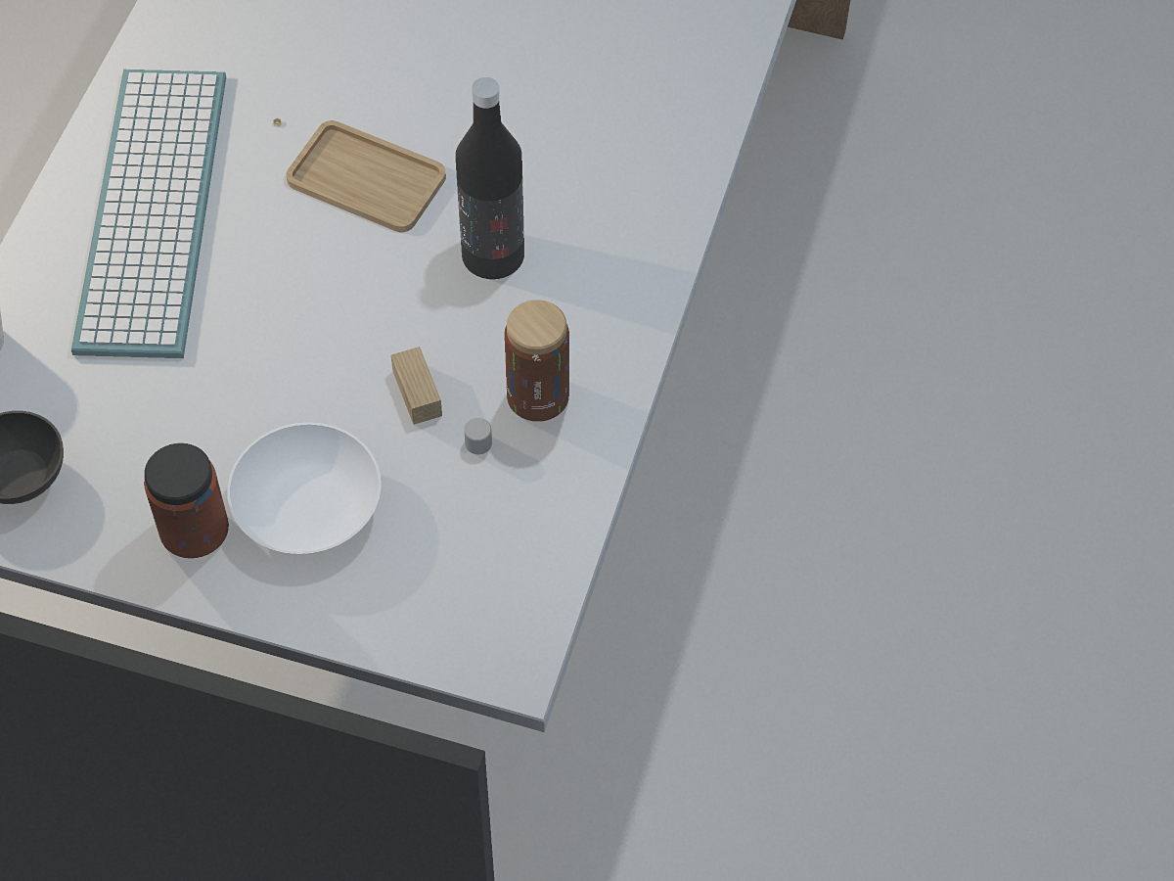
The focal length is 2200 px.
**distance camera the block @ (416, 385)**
8.2 ft.

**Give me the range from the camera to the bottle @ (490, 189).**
8.2 ft.

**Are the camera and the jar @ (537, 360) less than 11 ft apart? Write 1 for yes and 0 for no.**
1

